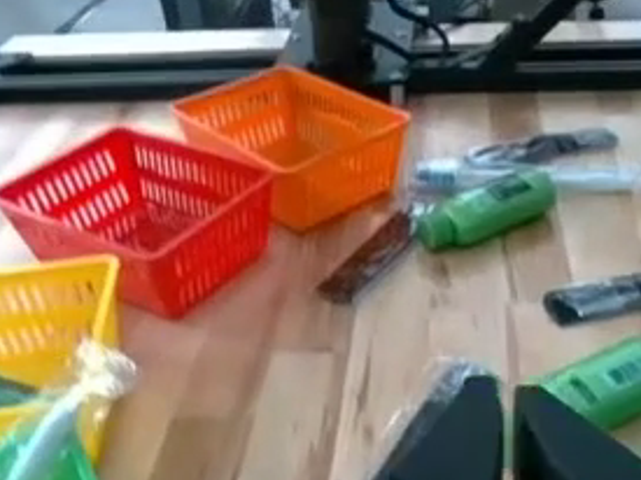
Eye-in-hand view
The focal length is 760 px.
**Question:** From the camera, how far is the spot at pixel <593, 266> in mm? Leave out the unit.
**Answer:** 492

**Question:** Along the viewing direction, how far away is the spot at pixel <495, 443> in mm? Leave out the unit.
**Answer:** 81

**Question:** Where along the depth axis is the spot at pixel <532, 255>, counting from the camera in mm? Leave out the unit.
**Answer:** 512

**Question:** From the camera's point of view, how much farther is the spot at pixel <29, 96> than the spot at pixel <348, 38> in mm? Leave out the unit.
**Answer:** 110

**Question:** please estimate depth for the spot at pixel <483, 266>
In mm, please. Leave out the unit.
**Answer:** 506

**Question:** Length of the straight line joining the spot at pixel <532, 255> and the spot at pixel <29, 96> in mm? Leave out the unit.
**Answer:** 564

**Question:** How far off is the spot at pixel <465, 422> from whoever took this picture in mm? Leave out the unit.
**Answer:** 86

